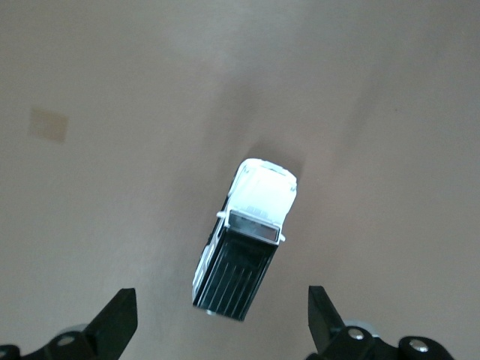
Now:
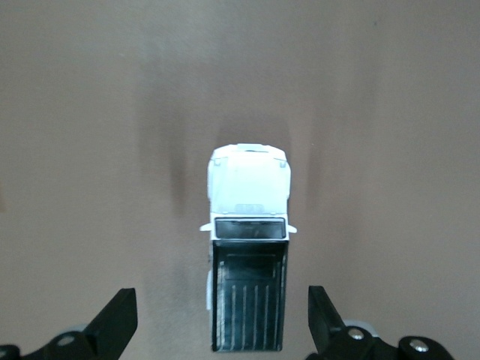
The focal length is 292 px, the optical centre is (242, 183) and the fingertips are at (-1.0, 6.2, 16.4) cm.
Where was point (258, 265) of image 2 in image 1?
[250, 255]
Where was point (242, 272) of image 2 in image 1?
[237, 256]
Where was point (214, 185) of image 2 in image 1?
[238, 185]
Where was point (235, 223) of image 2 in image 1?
[243, 219]
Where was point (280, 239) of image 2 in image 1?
[272, 242]
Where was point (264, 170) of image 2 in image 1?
[277, 188]
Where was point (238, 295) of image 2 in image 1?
[228, 271]
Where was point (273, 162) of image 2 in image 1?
[286, 185]
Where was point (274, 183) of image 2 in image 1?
[281, 199]
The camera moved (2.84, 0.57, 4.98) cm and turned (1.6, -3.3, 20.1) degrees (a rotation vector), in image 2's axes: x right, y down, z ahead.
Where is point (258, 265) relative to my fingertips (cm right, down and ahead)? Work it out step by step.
In image 1: (250, 255)
Lens distortion: small
With the camera's turn undone = (250, 255) rotated by (-1.6, 3.3, -20.1) degrees = (293, 254)
Shift in x = 293 - 258 = 35 px
Pixels from centre = 293 - 242 = 51 px
Depth = (focal length * move right - pixels from centre * move ahead) / shift = (292 * 2.84 - 51 * 4.98) / 35 = (829.28 - 253.98) / 35 = 575.3 / 35 = 16.4 cm
Right of the camera = (x - centre x) * depth / focal length = (258 - 242) * 16.4 / 292 = 0.9 cm
Down from the camera = (y - centre y) * depth / focal length = (265 - 183) * 16.4 / 292 = 4.6 cm
From the fingertips = (right, down, depth) - fingertips = (0.9, 4.6, 16.4) - (-1.0, 6.2, 16.4) = (1.9, -1.6, 0.0) cm
Between the fingers? maybe
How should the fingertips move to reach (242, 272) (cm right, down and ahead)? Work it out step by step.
In image 1: (237, 256)
Lens distortion: small
With the camera's turn undone = (237, 256) rotated by (-1.6, 3.3, -20.1) degrees = (281, 259)
Shift in x = 281 - 242 = 39 px
Pixels from centre = 281 - 242 = 39 px
Depth = (focal length * move right - pixels from centre * move ahead) / shift = (292 * 2.84 - 39 * 4.98) / 39 = (829.28 - 194.22) / 39 = 635.06 / 39 = 16.3 cm
Right of the camera = (x - centre x) * depth / focal length = (242 - 242) * 16.3 / 292 = 0.0 cm
Down from the camera = (y - centre y) * depth / focal length = (272 - 183) * 16.3 / 292 = 5.0 cm
From the fingertips = (right, down, depth) - fingertips = (0.0, 5.0, 16.3) - (-1.0, 6.2, 16.4) = (1.0, -1.2, -0.1) cm
Between the fingers? maybe
